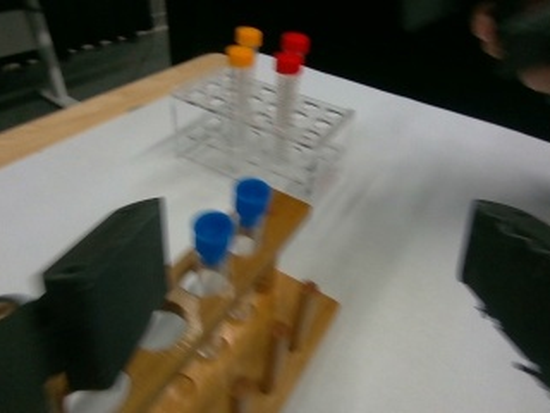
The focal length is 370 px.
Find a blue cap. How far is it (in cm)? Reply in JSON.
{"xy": [253, 191], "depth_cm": 16.4}
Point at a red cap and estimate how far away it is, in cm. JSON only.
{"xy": [294, 40], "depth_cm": 31.8}
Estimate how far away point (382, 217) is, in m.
0.344
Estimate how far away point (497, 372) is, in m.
0.238
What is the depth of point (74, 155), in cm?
37.7
